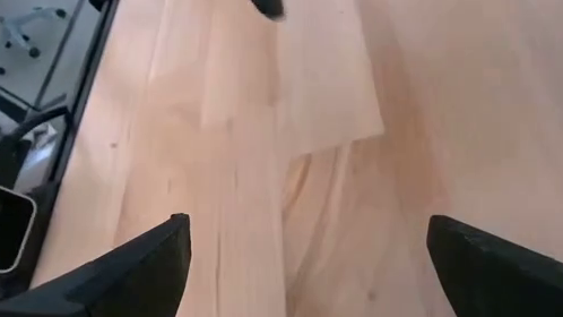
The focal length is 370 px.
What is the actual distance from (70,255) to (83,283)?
0.485 ft

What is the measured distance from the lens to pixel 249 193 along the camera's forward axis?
0.158m

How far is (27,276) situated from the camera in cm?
19.3

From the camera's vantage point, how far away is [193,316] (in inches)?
5.52

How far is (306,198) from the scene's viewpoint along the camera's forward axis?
14.4 cm

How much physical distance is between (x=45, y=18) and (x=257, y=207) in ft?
11.639

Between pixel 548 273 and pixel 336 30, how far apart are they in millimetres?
146

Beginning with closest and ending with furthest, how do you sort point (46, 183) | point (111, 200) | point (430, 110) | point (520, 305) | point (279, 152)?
1. point (520, 305)
2. point (430, 110)
3. point (279, 152)
4. point (111, 200)
5. point (46, 183)

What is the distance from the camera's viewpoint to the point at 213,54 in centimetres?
22.1

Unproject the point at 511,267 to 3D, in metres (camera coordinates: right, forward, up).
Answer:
(0.047, 0.074, -0.022)

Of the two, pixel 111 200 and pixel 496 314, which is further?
pixel 111 200

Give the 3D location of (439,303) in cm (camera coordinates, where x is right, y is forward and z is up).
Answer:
(4.7, 10.7, -4.3)

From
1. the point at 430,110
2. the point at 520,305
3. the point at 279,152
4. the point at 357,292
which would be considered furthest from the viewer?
the point at 279,152

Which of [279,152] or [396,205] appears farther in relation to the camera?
[279,152]

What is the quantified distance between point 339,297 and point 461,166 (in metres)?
0.060

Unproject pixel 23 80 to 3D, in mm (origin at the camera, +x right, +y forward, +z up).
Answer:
(-1789, 2532, 537)

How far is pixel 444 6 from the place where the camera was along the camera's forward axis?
0.162 meters

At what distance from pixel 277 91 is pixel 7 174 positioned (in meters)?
0.162

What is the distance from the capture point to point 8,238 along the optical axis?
18.8cm

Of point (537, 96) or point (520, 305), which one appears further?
point (537, 96)

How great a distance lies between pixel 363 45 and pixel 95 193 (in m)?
0.162

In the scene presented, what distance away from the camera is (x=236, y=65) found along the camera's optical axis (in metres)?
0.206

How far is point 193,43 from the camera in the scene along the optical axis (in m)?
0.236
